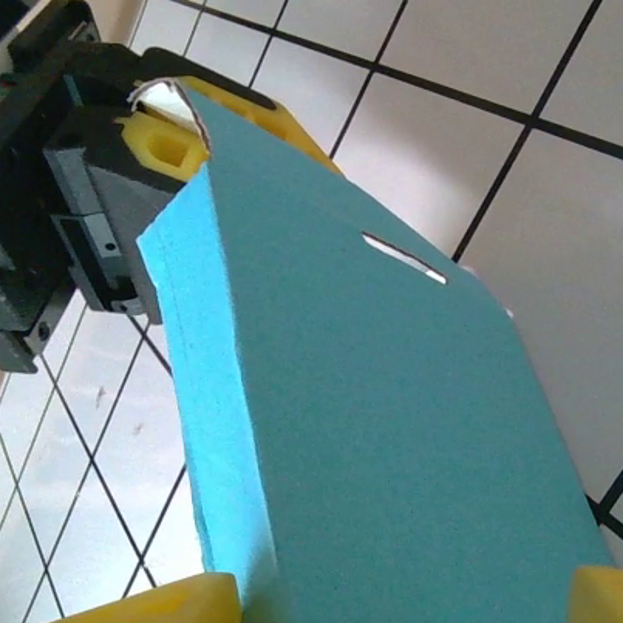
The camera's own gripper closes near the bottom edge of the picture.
Looking down the gripper's axis, the fingertips are behind the teal box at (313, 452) by 1.9 cm.
The lateral offset of the teal box from the gripper fingertips is 1.5 cm to the left.
